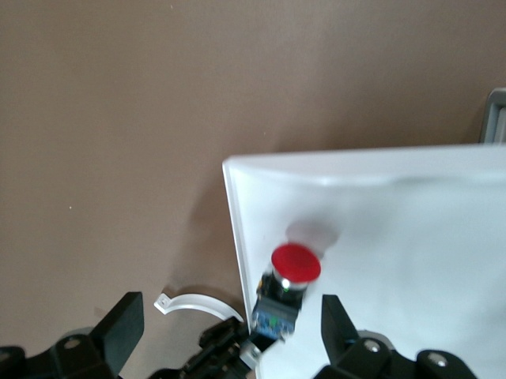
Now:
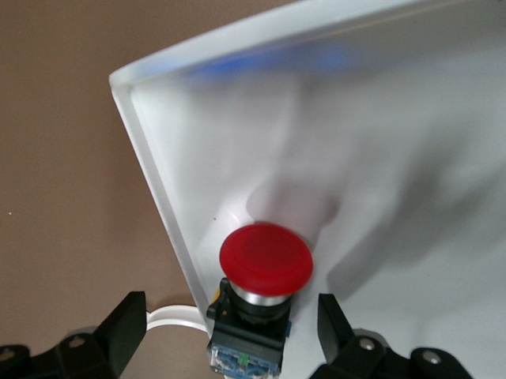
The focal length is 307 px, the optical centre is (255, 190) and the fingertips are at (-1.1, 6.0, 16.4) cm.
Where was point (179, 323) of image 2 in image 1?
[197, 308]
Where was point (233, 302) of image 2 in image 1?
[273, 286]
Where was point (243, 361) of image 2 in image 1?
[272, 323]
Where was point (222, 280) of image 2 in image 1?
[264, 273]
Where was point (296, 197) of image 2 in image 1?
[314, 229]
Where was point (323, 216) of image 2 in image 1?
[328, 243]
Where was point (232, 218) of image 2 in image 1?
[275, 238]
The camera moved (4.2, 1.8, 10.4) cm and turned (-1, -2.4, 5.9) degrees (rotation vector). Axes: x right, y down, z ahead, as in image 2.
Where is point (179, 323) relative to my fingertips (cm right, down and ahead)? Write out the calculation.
In image 1: (197, 308)
Lens distortion: small
Without the rotation = (197, 308) rotated by (1, 2.4, -5.9) degrees = (223, 306)
Shift in x = 223 - 179 = 44 px
Pixels from centre = 223 - 255 = -32 px
Depth = (focal length * move right - pixels from centre * move ahead) / shift = (307 * 4.2 - (-32) * 10.4) / 44 = (1289.4 - (-332.8)) / 44 = 1622.2 / 44 = 36.9 cm
Right of the camera: about -9.1 cm
Down from the camera: about 16.1 cm
Offset = (right, down, depth) - fingertips = (-9.1, 16.1, 36.9) - (-1.1, 6.0, 16.4) = (-8.0, 10.1, 20.5) cm
If I closed now, would that point be between the fingertips? no
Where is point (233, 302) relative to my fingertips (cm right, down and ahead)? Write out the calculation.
In image 1: (273, 286)
Lens distortion: small
Without the rotation = (273, 286) rotated by (1, 2.4, -5.9) degrees = (295, 278)
Shift in x = 295 - 233 = 62 px
Pixels from centre = 295 - 255 = 40 px
Depth = (focal length * move right - pixels from centre * move ahead) / shift = (307 * 4.2 - 40 * 10.4) / 62 = (1289.4 - 416) / 62 = 873.4 / 62 = 14.1 cm
Right of the camera = (x - centre x) * depth / focal length = (233 - 255) * 14.1 / 307 = -1.0 cm
Down from the camera = (y - centre y) * depth / focal length = (302 - 190) * 14.1 / 307 = 5.1 cm
Offset = (right, down, depth) - fingertips = (-1.0, 5.1, 14.1) - (-1.1, 6.0, 16.4) = (0.1, -0.9, -2.3) cm
If I closed now, would that point be between the fingertips? maybe
